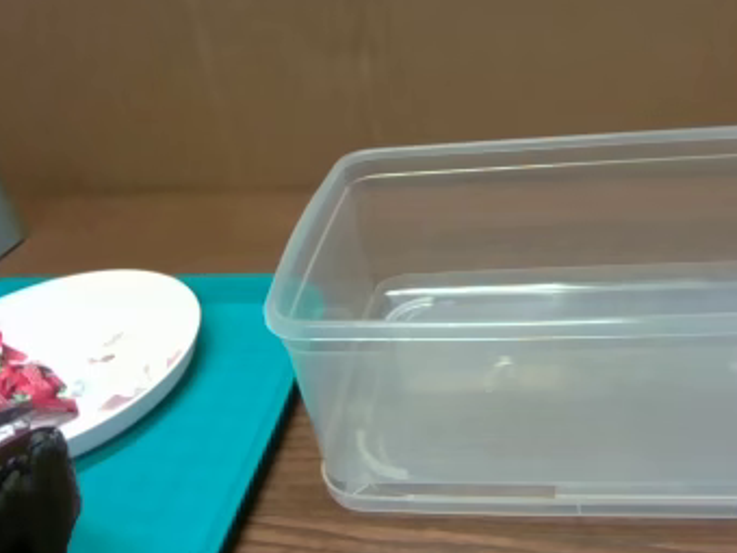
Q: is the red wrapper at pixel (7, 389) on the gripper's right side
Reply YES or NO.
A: NO.
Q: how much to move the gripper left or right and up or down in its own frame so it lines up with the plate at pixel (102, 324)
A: Left: 20.6 cm; down: 19.2 cm.
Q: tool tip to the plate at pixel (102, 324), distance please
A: 42.7 cm.
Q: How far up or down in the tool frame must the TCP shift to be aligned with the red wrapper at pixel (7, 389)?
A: Down: 17.9 cm.
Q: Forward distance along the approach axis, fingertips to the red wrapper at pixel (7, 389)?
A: 23.7 cm.
